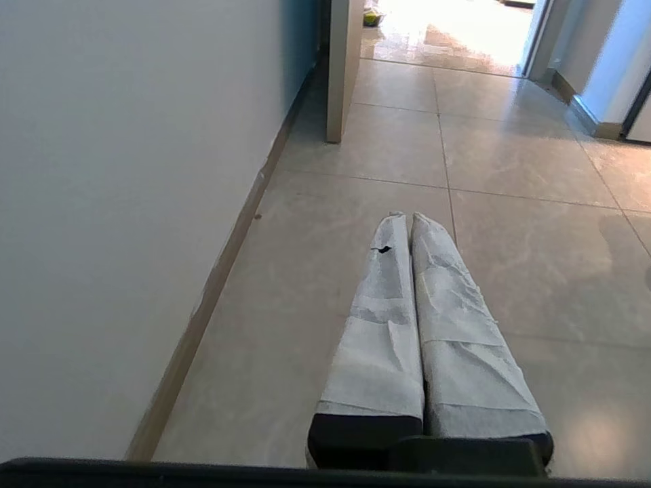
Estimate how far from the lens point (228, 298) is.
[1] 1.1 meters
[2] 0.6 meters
[1]
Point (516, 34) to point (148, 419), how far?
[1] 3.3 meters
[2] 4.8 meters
[1]
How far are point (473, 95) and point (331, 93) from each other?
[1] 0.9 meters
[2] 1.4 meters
[1]
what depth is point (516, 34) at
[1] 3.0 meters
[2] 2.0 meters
[1]
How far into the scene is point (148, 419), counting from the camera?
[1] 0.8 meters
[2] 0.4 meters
[1]
